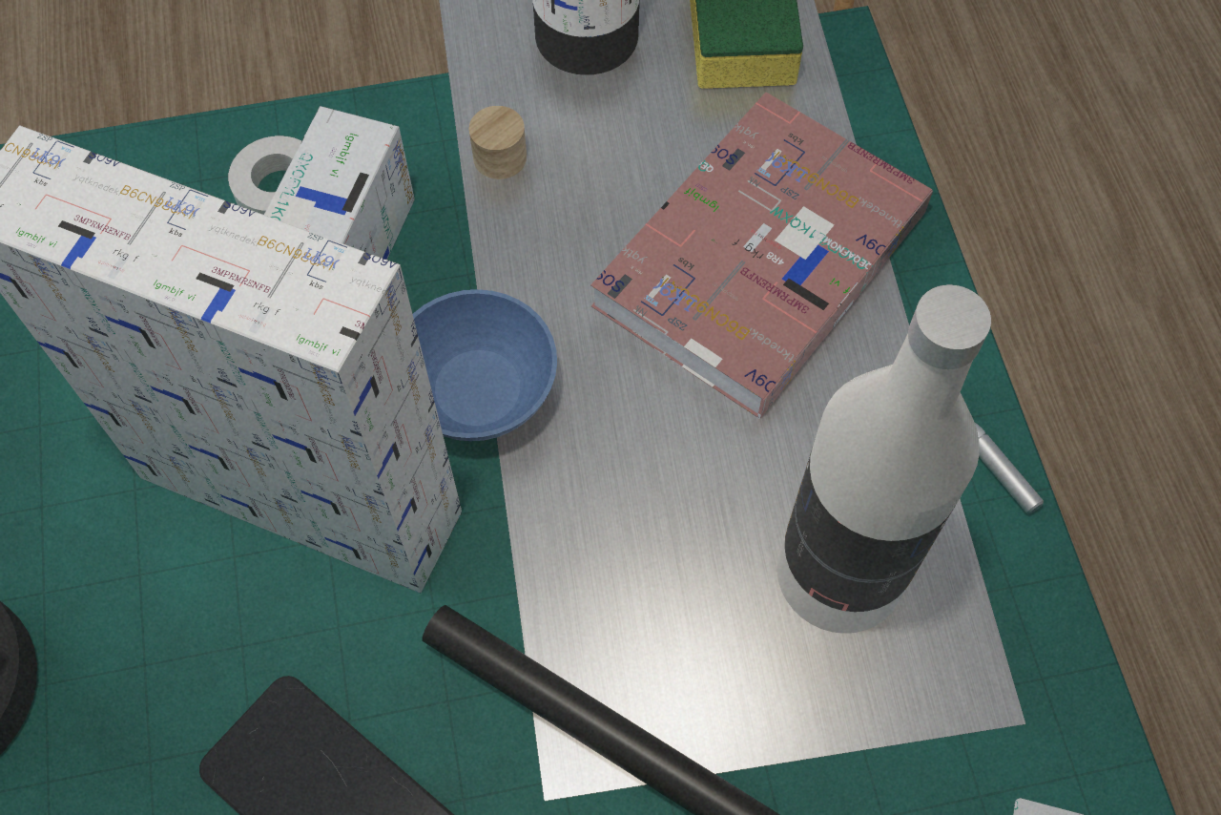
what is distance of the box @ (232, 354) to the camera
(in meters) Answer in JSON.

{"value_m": 0.598}

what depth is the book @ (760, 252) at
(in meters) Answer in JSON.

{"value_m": 0.891}

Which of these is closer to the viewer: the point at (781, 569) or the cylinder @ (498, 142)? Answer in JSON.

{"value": "point at (781, 569)"}

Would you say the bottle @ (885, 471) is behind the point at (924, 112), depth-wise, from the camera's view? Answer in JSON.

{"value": false}

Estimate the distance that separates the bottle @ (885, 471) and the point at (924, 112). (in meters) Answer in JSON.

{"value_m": 1.628}

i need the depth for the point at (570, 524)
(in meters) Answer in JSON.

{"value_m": 0.835}

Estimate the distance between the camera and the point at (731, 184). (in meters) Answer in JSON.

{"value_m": 0.915}

